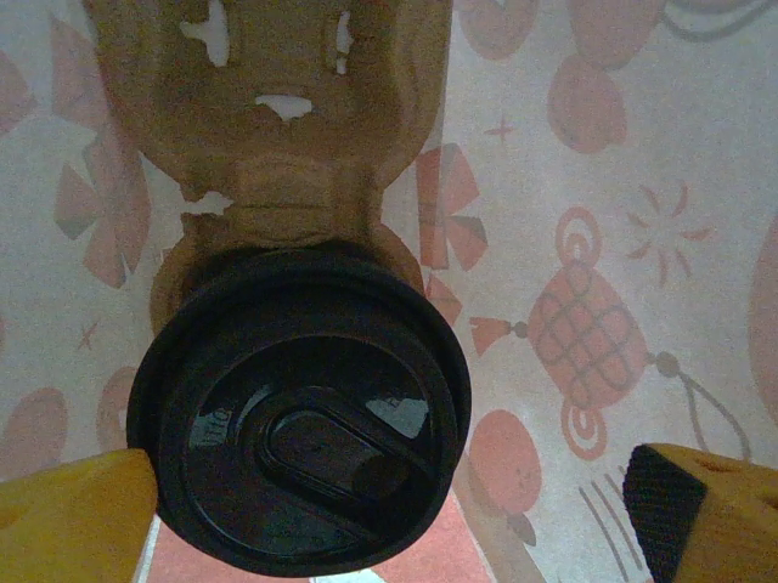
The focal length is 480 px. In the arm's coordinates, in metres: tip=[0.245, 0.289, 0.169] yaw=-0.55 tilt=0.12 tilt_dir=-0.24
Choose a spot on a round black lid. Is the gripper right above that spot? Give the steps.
Round black lid: pixel (298, 413)
Spot straight below the gripper: (388, 457)
Offset right in the image ≈ -0.017 m
Offset up in the image ≈ 0.012 m
Image right, in the arm's axes = (cos(yaw), sin(yaw)) = (cos(-0.55), sin(-0.55)) = (0.853, -0.523)
Image up, in the arm's axes = (-sin(yaw), cos(yaw)) = (0.523, 0.853)
Move = offset right · image right + offset up · image up = -0.017 · (0.853, -0.523) + 0.012 · (0.523, 0.853) = (-0.008, 0.019) m
Target = tip + move = (0.245, 0.289) + (-0.008, 0.019) = (0.237, 0.308) m
Distance to move = √((-0.008)² + 0.019²) = 0.021 m
Lined up (within 0.02 m)? 0.021 ≥ 0.02, so no
